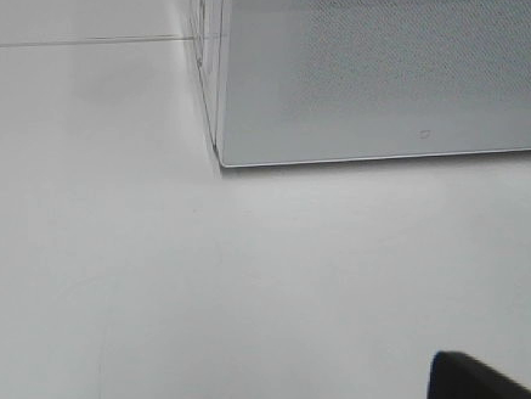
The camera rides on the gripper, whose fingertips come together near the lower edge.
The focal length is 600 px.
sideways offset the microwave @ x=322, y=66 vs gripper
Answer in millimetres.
right 111 mm
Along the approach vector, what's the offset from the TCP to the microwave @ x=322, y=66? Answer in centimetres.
about 36.4 cm
